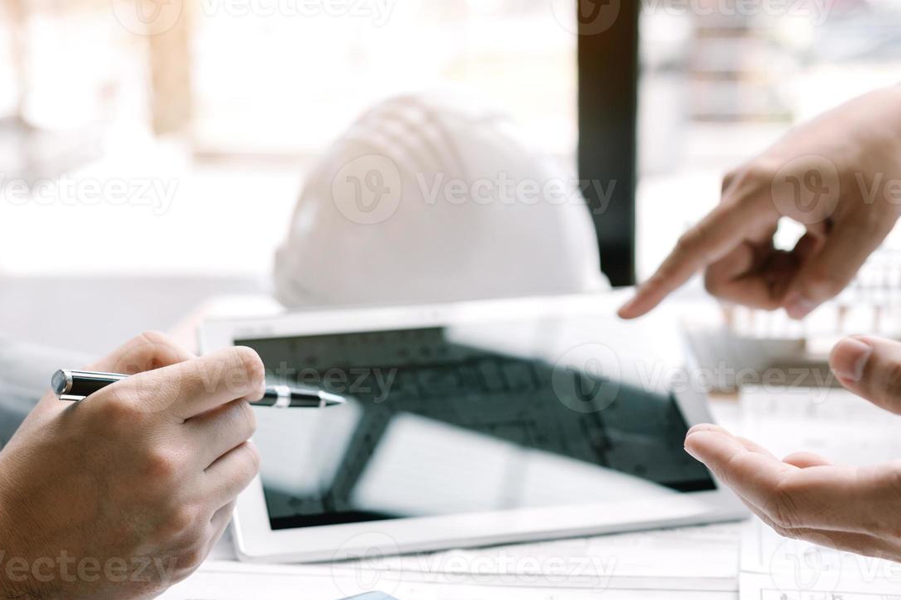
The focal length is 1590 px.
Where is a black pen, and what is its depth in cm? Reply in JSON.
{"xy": [101, 381], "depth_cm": 69.8}
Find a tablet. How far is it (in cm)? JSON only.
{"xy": [471, 427], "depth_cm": 83.2}
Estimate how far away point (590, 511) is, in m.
0.803
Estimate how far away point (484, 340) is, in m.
0.871
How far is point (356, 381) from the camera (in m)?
0.842
